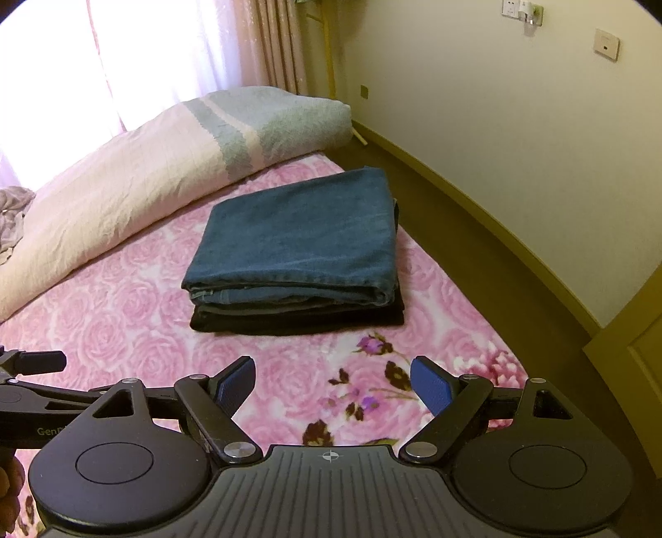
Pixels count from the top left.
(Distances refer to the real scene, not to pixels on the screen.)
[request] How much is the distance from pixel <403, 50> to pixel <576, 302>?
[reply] About 159.9 centimetres
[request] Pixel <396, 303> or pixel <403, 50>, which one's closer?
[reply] Pixel <396, 303>
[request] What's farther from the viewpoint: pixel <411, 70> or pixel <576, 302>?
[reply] Pixel <411, 70>
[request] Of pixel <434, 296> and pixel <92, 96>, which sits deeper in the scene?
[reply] Pixel <92, 96>
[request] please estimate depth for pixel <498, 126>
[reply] About 108.8 centimetres
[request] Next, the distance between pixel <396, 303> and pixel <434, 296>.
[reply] About 8.8 centimetres
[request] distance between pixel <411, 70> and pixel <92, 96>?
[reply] About 182.0 centimetres
